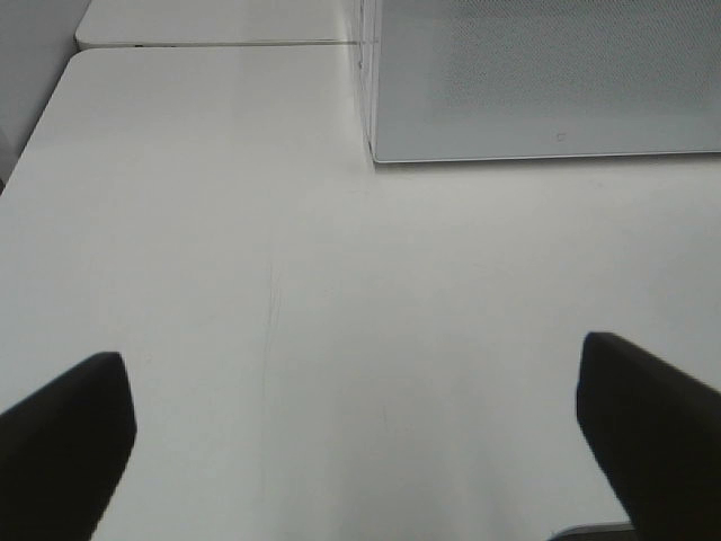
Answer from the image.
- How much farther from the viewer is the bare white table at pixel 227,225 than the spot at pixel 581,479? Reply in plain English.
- Roughly 139mm farther from the camera.
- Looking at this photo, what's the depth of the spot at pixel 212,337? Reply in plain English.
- Close to 407mm.
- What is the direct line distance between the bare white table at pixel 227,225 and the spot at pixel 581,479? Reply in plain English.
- I get 326mm.
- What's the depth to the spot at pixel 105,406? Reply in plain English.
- 109mm.
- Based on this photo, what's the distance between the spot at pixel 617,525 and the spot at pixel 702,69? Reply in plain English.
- 357mm
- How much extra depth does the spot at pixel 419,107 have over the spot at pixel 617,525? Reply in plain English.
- by 138mm
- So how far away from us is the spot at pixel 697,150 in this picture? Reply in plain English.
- About 522mm from the camera.
